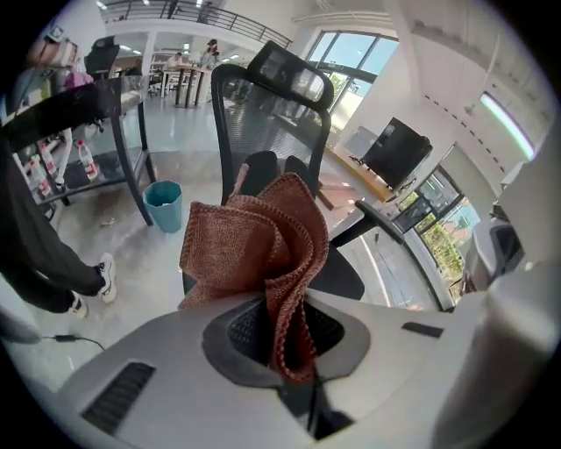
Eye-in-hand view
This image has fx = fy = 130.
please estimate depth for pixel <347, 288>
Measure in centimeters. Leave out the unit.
49.2

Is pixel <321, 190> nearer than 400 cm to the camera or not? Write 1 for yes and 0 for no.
1

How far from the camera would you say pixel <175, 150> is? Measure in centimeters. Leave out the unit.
81.1

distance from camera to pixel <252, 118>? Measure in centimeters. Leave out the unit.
33.6

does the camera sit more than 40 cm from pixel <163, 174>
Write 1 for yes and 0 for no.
1

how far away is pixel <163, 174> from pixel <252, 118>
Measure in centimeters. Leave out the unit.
105.2

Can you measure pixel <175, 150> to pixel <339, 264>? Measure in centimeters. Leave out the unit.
136.1

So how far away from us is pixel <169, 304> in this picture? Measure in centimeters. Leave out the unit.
51.2

